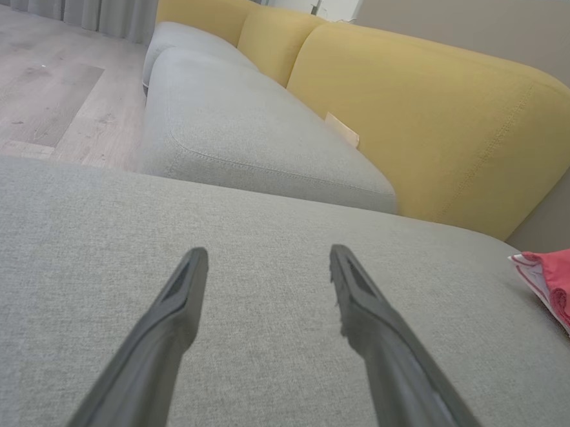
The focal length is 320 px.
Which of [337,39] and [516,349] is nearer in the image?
[516,349]

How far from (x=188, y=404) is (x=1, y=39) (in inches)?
100.22

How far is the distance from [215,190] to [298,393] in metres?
0.26

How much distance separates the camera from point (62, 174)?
0.29 meters

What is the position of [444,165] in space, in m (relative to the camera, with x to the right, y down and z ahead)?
(0.358, -0.108, 0.735)

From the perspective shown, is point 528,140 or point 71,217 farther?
point 528,140

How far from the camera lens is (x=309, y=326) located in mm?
221

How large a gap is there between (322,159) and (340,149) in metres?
0.14

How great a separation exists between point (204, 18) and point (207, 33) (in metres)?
0.27

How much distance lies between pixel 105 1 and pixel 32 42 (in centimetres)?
128.7

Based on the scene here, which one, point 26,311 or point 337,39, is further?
point 337,39

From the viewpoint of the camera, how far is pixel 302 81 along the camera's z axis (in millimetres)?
1449

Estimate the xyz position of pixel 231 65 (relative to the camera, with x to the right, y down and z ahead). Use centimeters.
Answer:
(-21.6, -59.5, 128.0)

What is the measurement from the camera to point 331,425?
0.549 feet

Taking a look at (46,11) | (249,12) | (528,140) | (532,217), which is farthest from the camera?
(46,11)

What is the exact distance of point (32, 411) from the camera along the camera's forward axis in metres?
0.12

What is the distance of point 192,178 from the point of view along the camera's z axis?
1.772ft

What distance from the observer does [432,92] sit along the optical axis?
798 mm

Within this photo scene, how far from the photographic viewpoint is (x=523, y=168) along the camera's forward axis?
0.70 m

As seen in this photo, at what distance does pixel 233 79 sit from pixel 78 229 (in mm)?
924

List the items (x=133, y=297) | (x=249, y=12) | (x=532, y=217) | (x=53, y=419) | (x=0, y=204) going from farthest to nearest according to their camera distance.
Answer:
(x=249, y=12) > (x=532, y=217) > (x=0, y=204) > (x=133, y=297) > (x=53, y=419)

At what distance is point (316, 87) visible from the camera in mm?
1318

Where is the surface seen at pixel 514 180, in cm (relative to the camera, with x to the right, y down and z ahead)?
(50.7, -7.3, 71.8)
